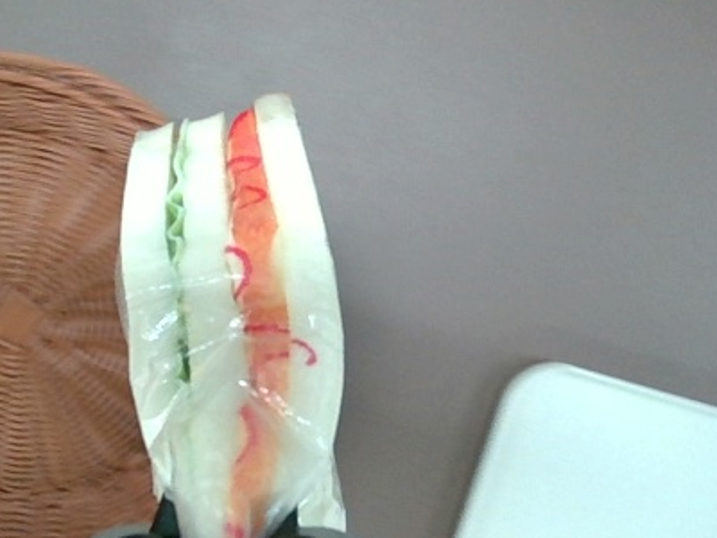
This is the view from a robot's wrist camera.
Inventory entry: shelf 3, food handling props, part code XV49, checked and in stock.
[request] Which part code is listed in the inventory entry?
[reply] XV49
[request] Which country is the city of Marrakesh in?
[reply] Marrakesh is in Morocco.
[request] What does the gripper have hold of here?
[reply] A wrapped sandwich
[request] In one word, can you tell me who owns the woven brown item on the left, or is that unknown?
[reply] Unknown
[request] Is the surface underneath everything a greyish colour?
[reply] Yes, the surface is grey.
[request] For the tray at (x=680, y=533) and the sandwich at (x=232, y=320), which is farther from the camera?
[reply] the tray
